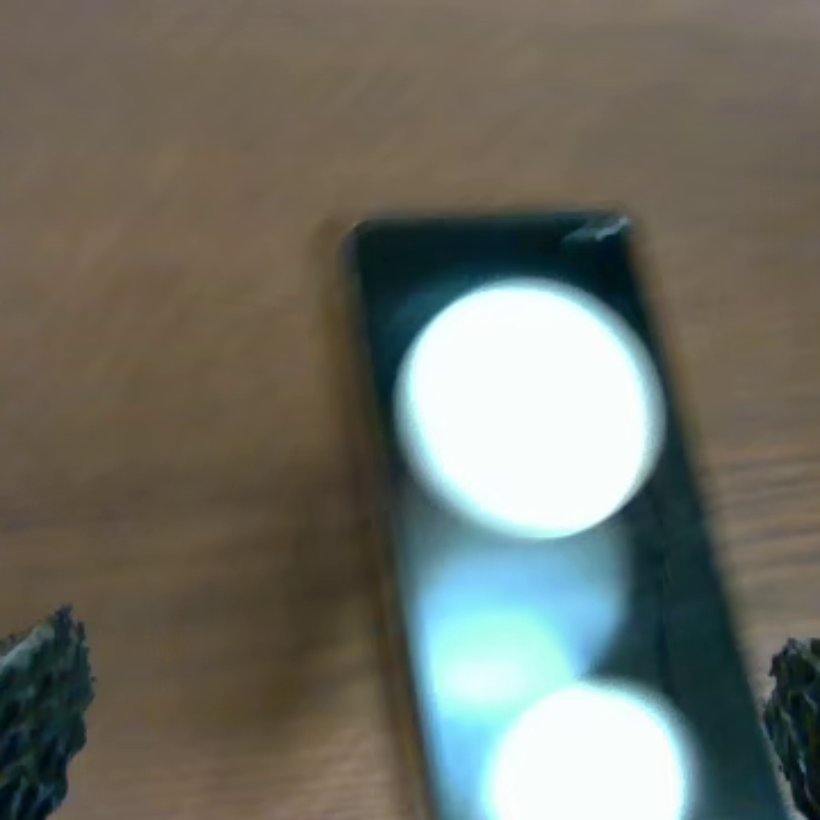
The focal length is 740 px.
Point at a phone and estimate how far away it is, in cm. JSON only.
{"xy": [584, 716], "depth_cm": 14.1}
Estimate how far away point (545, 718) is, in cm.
14.0
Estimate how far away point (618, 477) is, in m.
0.157
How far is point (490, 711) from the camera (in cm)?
13.9
